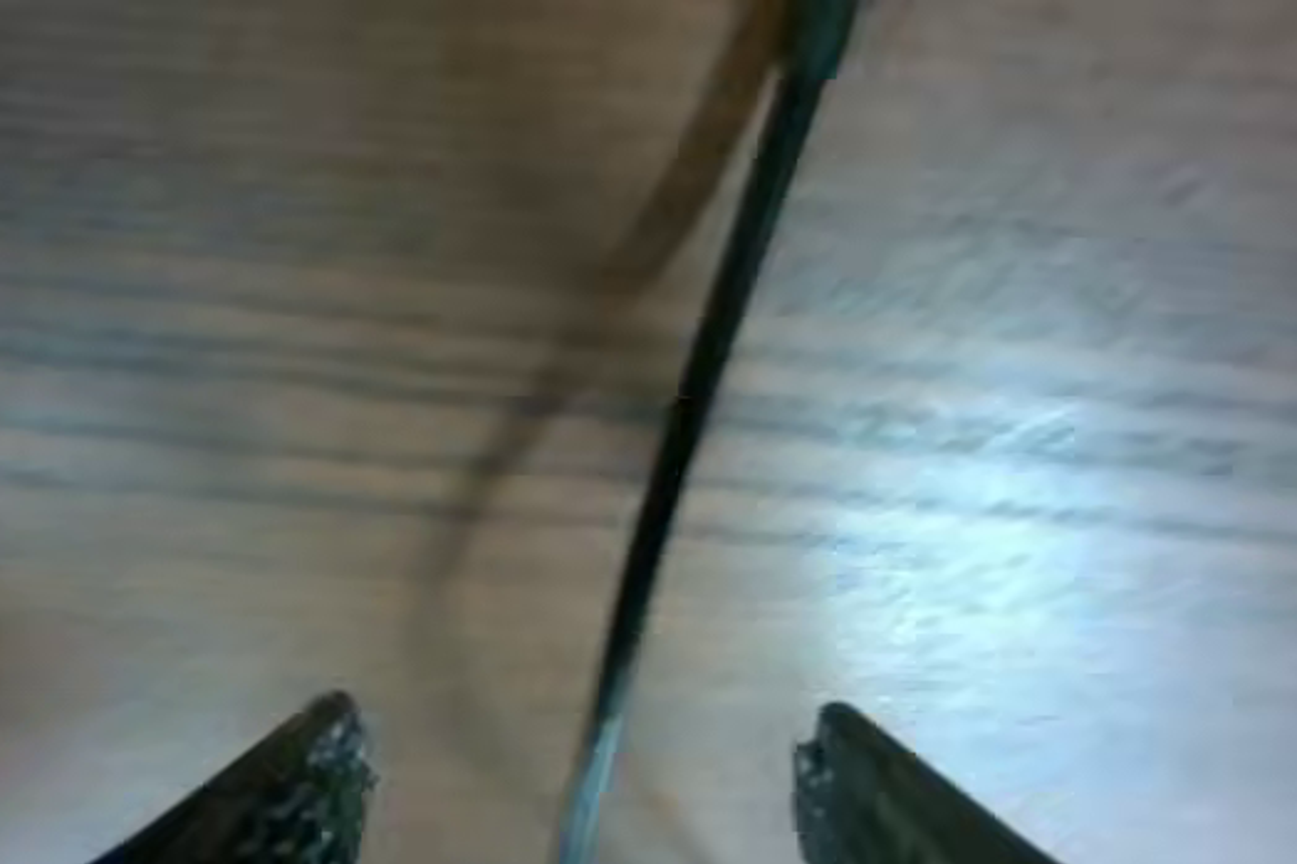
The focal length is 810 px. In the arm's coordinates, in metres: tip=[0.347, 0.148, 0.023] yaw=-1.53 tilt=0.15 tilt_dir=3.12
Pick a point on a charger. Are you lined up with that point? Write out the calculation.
Charger: at (686, 422)
Going straight down, the gripper lands at: (594, 550)
Gap right in the picture ≈ 0.012 m
Gap up in the picture ≈ 0.027 m
Picture right, in the arm's axes = (cos(yaw), sin(yaw)) = (cos(-1.53), sin(-1.53)) = (0.041, -0.999)
Picture up, in the arm's axes = (-sin(yaw), cos(yaw)) = (0.999, 0.041)
Move = gap right × picture right + gap up × picture up = 0.012 × (0.041, -0.999) + 0.027 × (0.999, 0.041) = (0.027, -0.011) m
Goal = tip + move = (0.347, 0.148) + (0.027, -0.011) = (0.374, 0.137) m
Distance to move = √(0.027² + (-0.011)²) = 0.029 m
Lined up (within 0.02 m)? 0.029 ≥ 0.02, so no
